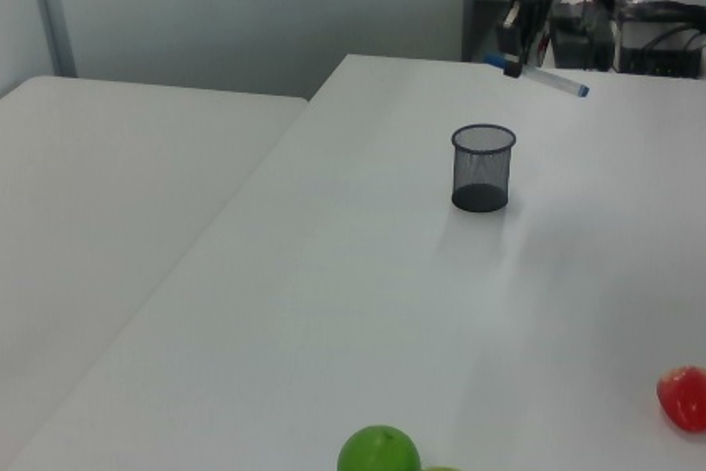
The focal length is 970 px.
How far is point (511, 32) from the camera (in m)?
1.180
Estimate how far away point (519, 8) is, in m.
1.182
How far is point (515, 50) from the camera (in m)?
1.214
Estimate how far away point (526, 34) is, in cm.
121.8
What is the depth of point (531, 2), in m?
1.187
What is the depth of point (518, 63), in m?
1.256
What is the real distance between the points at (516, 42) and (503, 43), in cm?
2.6
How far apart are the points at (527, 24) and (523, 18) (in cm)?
2.3
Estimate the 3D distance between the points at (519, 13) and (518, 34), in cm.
2.4
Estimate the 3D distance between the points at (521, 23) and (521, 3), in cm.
2.9
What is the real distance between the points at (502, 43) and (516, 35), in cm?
3.0
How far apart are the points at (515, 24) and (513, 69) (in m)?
0.090
